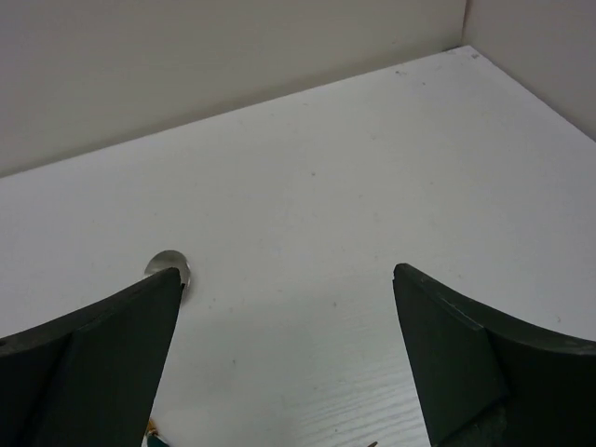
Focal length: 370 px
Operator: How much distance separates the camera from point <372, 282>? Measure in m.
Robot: 0.292 m
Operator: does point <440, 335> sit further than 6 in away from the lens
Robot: no
